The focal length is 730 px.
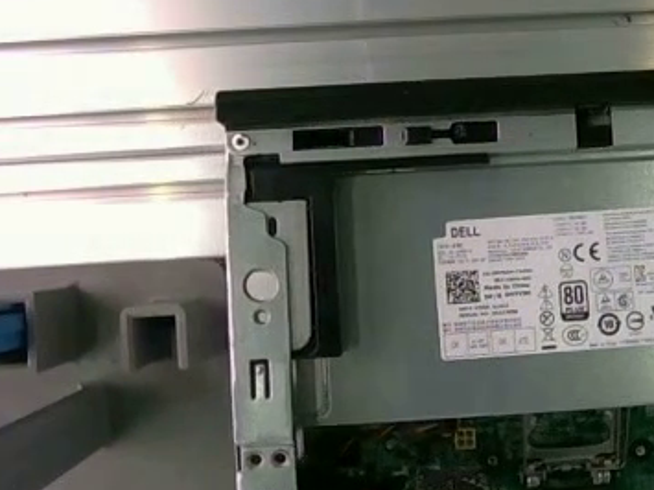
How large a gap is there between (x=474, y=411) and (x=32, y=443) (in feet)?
0.608

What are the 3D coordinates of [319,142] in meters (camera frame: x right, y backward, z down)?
(-0.002, -0.214, -0.030)

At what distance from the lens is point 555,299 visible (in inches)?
8.56

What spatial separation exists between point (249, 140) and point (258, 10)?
0.194 metres

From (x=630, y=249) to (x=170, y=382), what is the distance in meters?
0.252

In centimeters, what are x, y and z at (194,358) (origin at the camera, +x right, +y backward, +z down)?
(-6.1, -35.1, 5.2)

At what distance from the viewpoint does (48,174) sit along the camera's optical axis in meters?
0.397

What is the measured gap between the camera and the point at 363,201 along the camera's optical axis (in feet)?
0.728

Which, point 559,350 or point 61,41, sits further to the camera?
point 61,41

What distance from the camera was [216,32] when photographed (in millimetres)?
387

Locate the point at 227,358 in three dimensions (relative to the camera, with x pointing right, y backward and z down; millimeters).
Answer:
(-50, -384, 58)

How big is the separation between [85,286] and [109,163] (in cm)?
6.5

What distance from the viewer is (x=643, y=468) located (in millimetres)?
350

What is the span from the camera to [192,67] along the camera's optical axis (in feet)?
1.276

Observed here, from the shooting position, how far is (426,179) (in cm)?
22.0

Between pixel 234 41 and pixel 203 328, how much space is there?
150mm

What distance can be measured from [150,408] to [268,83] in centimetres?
17.7

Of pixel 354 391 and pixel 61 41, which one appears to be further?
pixel 61 41

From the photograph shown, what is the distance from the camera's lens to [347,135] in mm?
214

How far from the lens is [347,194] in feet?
0.728

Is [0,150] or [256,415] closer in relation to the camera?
[256,415]
